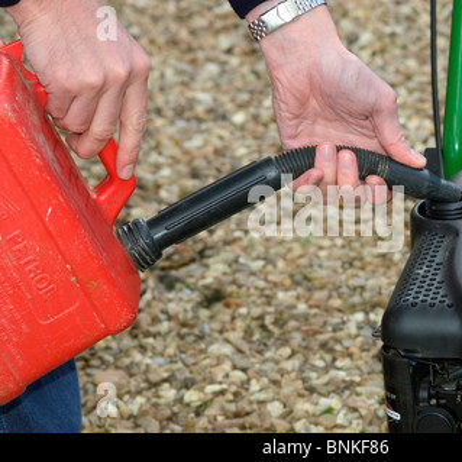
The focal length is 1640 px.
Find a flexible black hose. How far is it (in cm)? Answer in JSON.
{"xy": [248, 196], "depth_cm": 143.4}
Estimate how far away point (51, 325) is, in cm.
142.9
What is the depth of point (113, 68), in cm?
141.3
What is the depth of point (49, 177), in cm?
139.8
